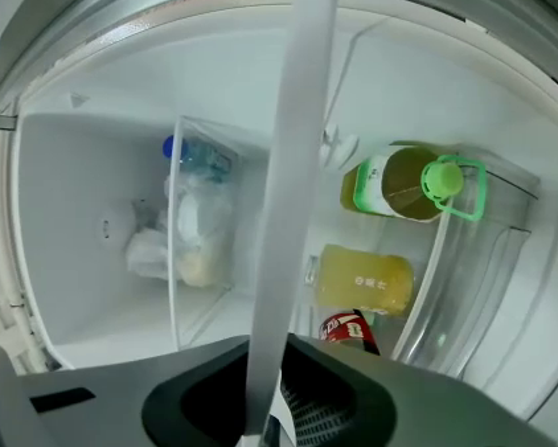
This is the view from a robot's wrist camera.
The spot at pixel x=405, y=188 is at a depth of 20.4 centimetres.
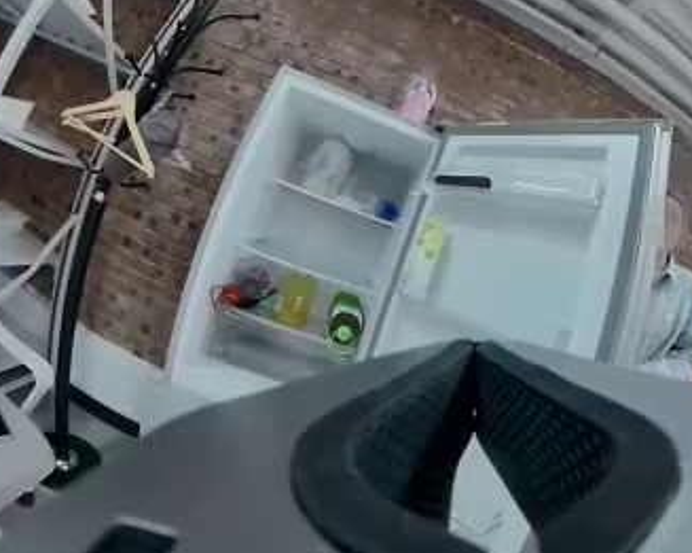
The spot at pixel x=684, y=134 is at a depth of 118.4 centimetres.
